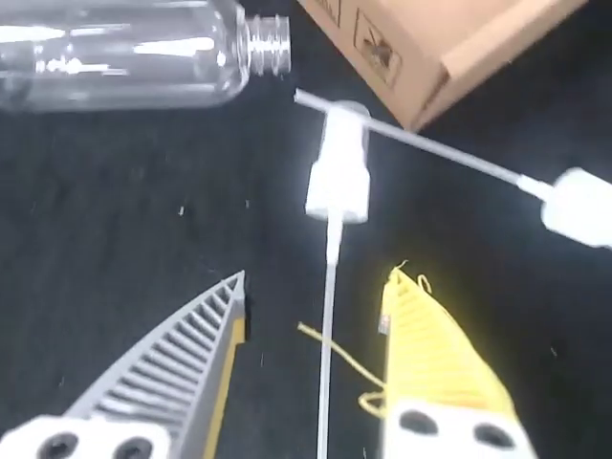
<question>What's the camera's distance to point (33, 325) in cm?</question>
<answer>Its depth is about 18.2 centimetres.</answer>
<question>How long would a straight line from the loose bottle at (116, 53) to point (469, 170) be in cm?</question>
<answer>I'd say 14.8 centimetres.</answer>
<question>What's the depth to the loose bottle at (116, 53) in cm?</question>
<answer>It's roughly 17.0 centimetres from the lens.</answer>
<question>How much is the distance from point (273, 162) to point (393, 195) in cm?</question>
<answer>Straight line: 5.2 centimetres.</answer>
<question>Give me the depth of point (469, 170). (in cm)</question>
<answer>I'd estimate 17.9 centimetres.</answer>
